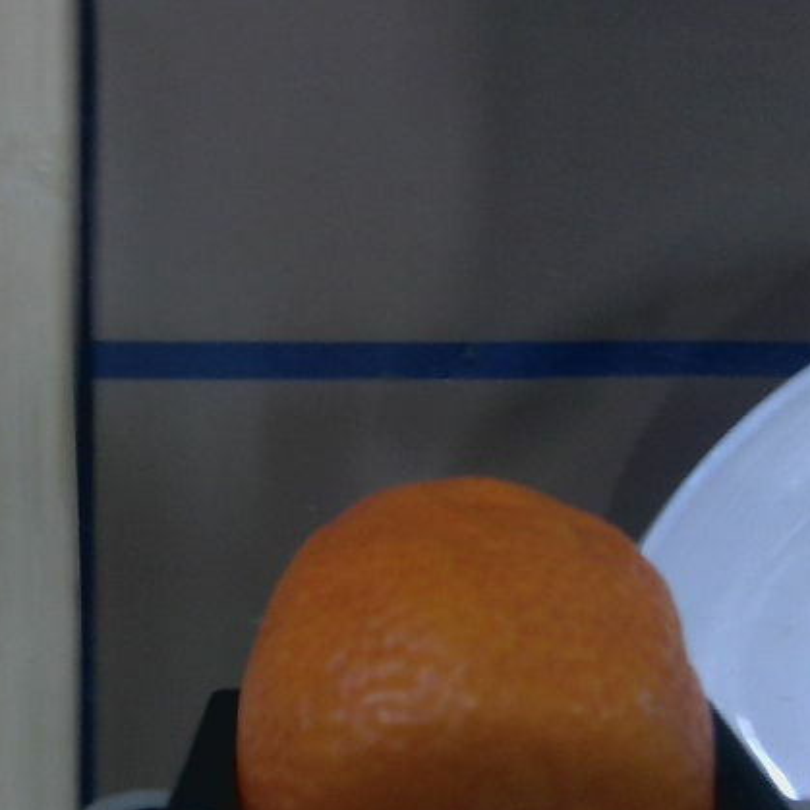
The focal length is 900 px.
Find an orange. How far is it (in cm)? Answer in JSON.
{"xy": [478, 722], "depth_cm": 10.8}
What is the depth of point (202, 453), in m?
0.235
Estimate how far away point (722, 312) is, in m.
0.243
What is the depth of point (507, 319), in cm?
23.6
